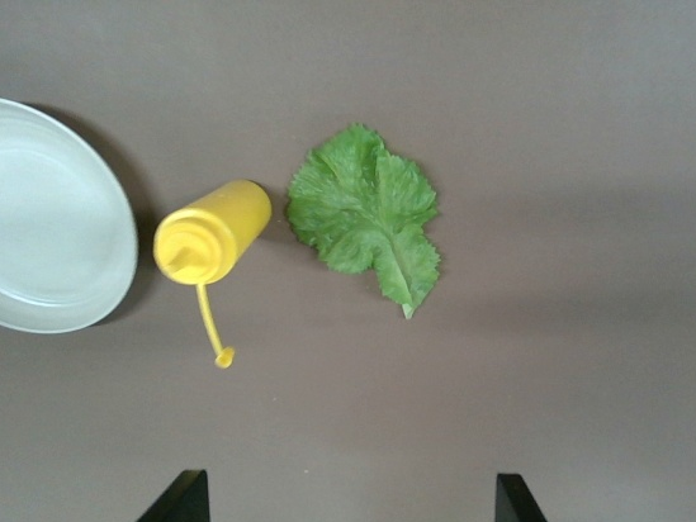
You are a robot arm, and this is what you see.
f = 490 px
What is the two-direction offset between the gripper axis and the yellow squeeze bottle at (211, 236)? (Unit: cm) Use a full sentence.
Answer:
It's 9.1 cm left and 8.6 cm up in the gripper's frame.
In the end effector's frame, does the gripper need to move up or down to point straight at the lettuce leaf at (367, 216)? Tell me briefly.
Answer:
Go up.
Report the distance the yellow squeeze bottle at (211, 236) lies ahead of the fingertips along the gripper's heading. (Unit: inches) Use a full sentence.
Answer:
Depth-wise, along the approach, the yellow squeeze bottle at (211, 236) lies in front of the fingers by 5.2 in.
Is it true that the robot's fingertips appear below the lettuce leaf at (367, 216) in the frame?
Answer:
Yes.
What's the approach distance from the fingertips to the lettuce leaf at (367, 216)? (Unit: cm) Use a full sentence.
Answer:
The fingertips would come level with the lettuce leaf at (367, 216) after a forward move of 26.1 cm.
